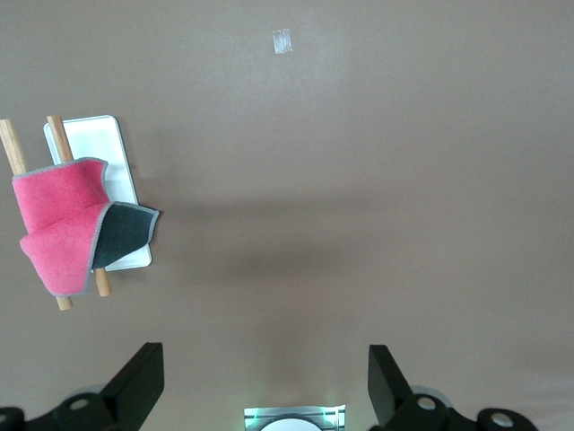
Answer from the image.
fingertips to the cloth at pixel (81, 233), full move in tool frame pls
In inches, please. Digits only. Count right and up and forward as positive.
[-9.8, 0.9, 10.5]
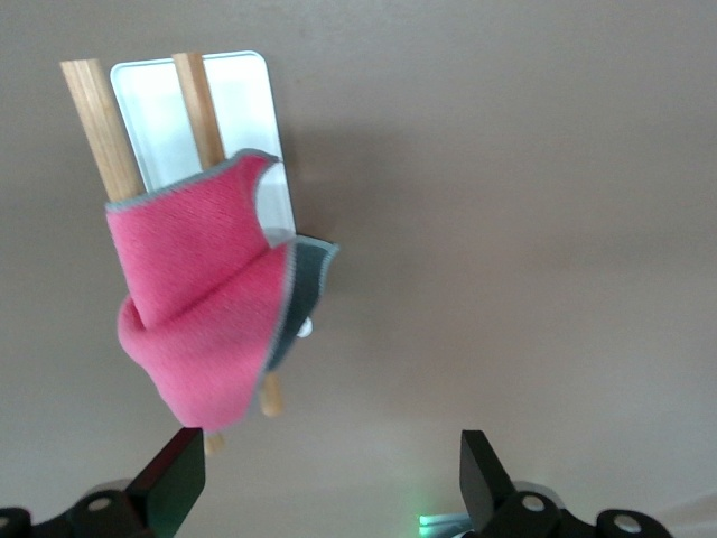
fingertips to the white tray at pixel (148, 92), full move in tool frame pls
In inches, please. Digits only. Positive means right and up and forward.
[-5.6, 7.0, 6.3]
